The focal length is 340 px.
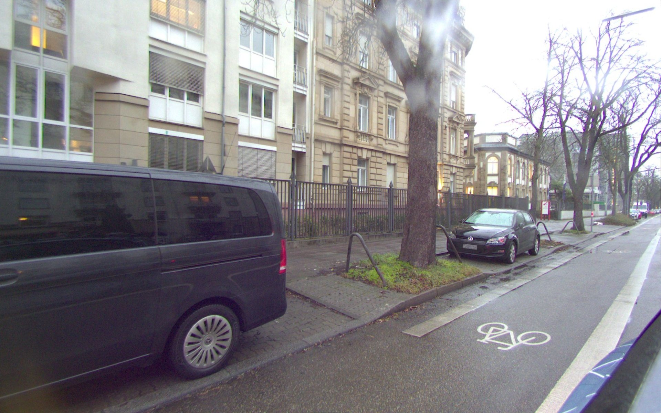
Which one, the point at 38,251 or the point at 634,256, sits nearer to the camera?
the point at 38,251

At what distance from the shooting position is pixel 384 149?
22598mm

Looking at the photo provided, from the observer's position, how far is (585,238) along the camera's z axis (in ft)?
53.9

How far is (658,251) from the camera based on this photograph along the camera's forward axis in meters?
11.6

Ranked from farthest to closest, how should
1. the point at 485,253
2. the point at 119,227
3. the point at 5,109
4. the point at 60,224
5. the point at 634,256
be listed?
the point at 5,109
the point at 634,256
the point at 485,253
the point at 119,227
the point at 60,224

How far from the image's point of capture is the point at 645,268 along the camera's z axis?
8.35 meters

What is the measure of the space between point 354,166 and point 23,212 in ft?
62.1

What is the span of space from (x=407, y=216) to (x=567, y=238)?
1326cm

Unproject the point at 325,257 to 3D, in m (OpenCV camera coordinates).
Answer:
(-0.02, 1.32, 8.43)

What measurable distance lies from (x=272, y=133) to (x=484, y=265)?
11.7 meters

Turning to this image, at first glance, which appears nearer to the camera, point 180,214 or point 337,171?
point 180,214

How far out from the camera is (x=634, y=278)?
708cm

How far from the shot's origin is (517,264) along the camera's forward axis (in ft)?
30.2

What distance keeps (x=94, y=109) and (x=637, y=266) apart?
1705 centimetres

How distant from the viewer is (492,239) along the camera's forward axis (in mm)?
9138

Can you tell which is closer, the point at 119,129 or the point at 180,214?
the point at 180,214

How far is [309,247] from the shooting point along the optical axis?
10.1 metres

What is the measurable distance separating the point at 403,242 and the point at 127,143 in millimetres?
10535

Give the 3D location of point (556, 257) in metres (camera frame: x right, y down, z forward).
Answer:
(6.99, 1.61, 10.37)

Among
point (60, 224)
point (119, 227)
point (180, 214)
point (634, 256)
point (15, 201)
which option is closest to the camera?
point (15, 201)

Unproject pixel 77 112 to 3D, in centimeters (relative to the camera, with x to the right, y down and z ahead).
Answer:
(-1022, -356, 1406)

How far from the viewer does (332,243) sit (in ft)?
35.9

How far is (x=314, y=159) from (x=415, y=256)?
1235 cm
